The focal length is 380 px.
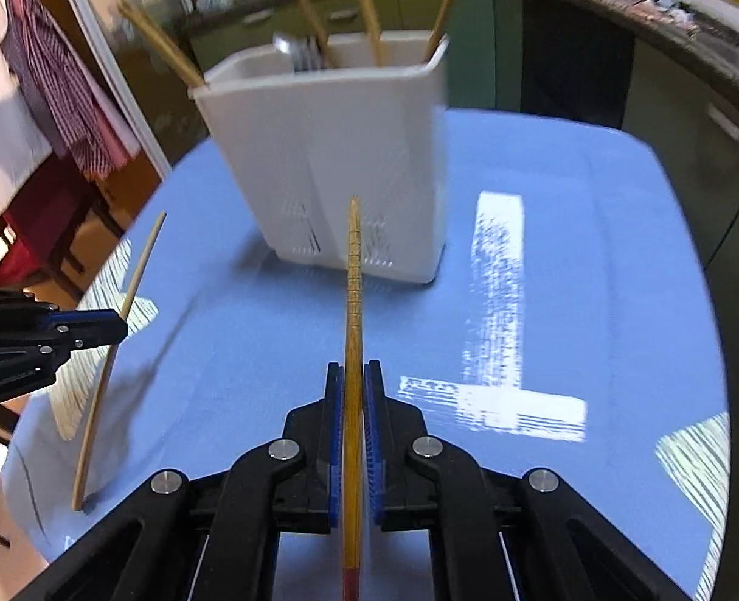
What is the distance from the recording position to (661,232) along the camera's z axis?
0.257m

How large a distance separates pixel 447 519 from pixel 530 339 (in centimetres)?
19.1

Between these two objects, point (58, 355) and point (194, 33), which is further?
point (194, 33)

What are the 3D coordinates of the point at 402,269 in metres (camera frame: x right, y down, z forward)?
(0.023, -0.021, 0.257)

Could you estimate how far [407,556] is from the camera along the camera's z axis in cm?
16.7

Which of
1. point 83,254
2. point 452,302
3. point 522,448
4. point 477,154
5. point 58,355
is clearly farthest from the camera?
point 83,254

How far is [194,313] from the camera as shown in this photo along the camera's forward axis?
286 mm

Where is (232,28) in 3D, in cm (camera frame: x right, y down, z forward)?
(-53.5, -108.6, 113.4)

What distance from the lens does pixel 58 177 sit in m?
0.944

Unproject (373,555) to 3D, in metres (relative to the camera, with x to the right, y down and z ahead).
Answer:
(0.004, 0.138, 0.170)

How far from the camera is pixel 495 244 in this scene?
0.278 metres

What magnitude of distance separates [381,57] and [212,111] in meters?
0.101

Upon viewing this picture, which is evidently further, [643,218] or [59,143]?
[59,143]

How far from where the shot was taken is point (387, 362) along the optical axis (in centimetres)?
23.7

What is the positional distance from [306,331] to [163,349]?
123mm

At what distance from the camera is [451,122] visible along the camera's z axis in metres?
0.387

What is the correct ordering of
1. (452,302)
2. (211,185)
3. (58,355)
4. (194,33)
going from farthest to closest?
1. (194,33)
2. (211,185)
3. (452,302)
4. (58,355)

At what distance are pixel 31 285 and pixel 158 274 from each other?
1223mm

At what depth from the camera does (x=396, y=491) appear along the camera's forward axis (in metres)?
0.073

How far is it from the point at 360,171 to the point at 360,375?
11.7cm

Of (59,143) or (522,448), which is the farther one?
(59,143)

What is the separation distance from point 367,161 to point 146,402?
23.2cm

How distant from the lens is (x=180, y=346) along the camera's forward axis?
26.8 cm
